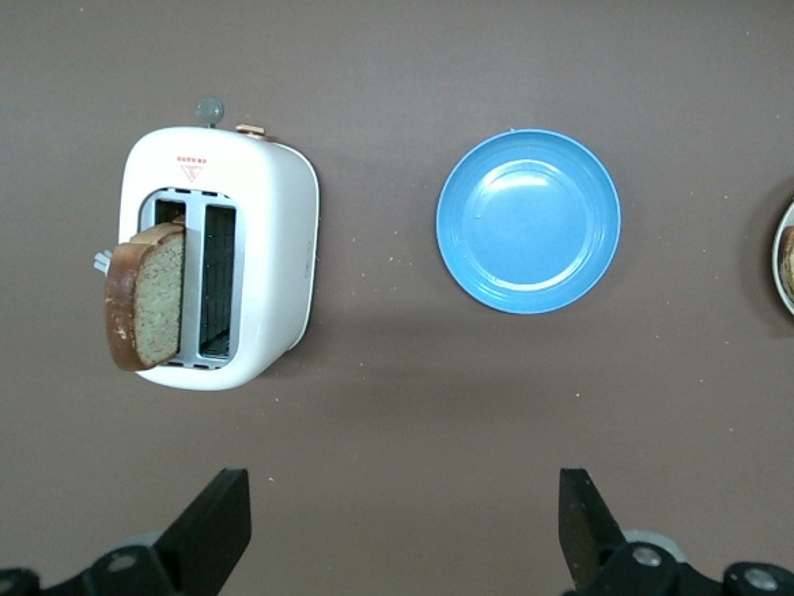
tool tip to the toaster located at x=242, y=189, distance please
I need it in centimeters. 33.0cm.
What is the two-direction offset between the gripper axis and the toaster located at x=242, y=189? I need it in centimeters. 15.0cm to the left; 11.3cm up.
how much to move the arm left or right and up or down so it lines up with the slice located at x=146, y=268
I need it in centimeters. 20.2cm to the left; 5.2cm up.
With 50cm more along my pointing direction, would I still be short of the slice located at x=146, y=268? No.
